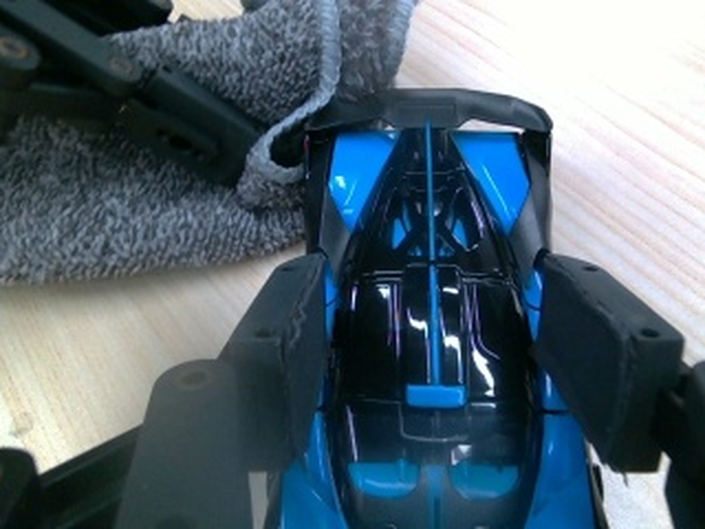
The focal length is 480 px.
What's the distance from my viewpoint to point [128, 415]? 0.131 metres
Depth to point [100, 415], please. 0.131 metres
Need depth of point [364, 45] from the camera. 0.131 metres
